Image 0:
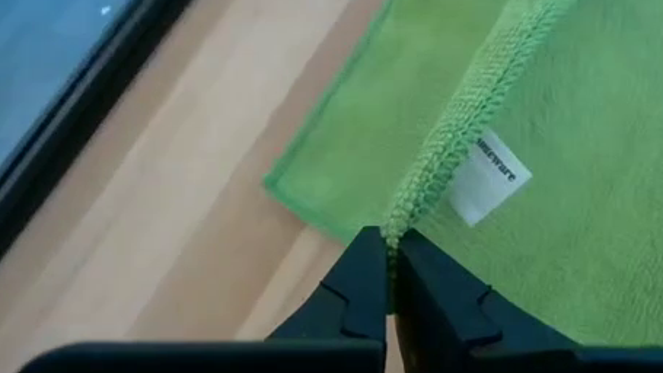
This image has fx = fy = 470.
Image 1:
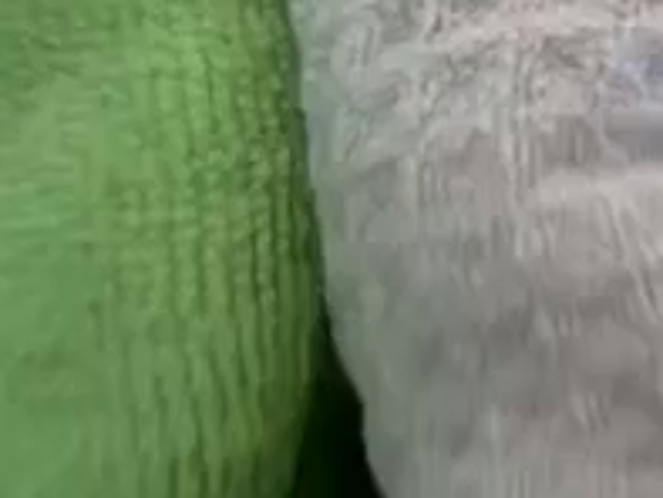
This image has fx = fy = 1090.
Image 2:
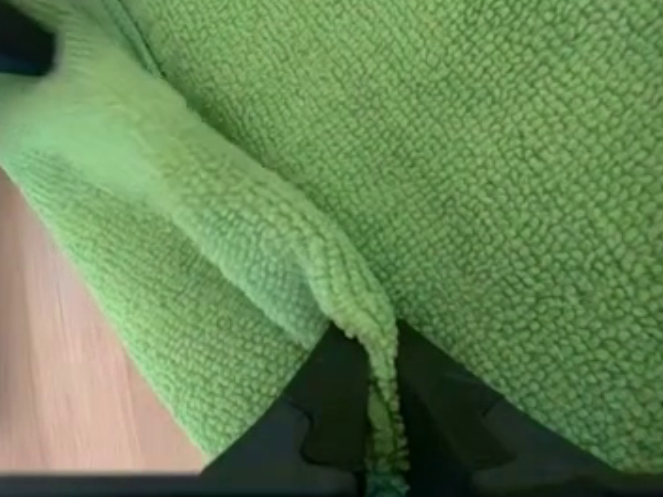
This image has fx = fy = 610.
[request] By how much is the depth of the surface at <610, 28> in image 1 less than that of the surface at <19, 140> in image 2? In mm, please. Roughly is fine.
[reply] 80 millimeters
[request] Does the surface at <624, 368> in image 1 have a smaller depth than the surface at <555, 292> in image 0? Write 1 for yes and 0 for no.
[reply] 1
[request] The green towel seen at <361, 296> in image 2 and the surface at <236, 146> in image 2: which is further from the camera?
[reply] the surface at <236, 146> in image 2
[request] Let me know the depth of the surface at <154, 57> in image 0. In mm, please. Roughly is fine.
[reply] ~273 millimeters
